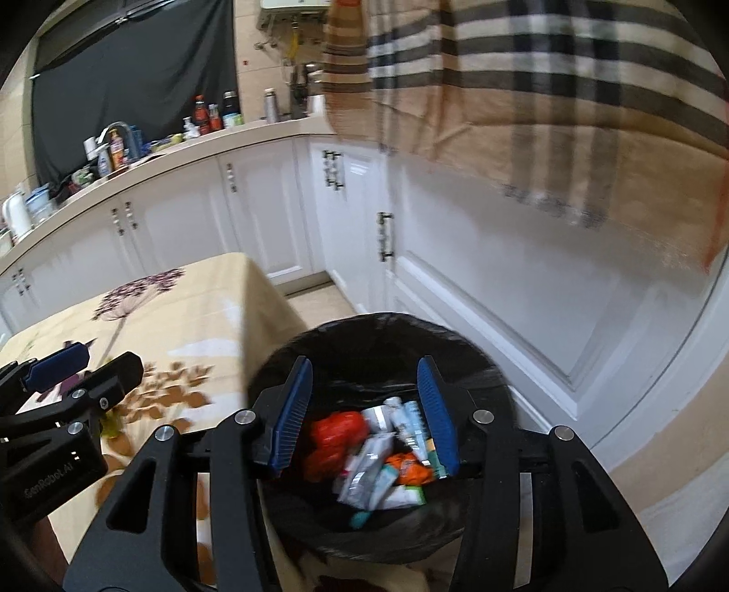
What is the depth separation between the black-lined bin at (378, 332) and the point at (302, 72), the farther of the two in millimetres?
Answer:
715 mm
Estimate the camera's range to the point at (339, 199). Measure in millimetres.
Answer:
857 mm
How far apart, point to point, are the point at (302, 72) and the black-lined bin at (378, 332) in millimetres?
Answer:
1408 mm
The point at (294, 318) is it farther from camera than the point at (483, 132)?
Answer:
yep
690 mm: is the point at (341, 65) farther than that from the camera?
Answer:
nope
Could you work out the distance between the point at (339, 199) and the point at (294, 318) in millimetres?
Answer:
536 mm
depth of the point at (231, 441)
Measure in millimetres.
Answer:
64 mm
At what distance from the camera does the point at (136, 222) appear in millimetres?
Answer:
809 mm
